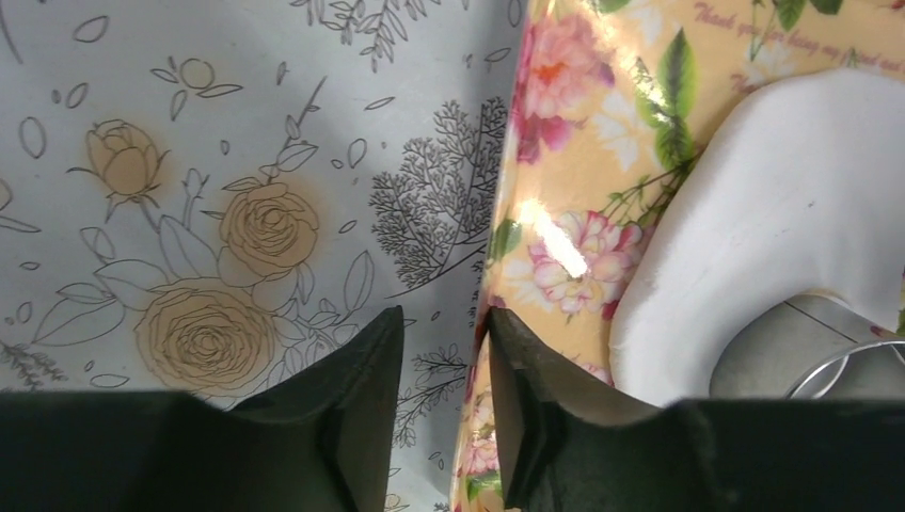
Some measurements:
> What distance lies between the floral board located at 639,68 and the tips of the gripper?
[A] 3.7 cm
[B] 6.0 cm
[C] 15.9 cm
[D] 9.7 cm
[D] 9.7 cm
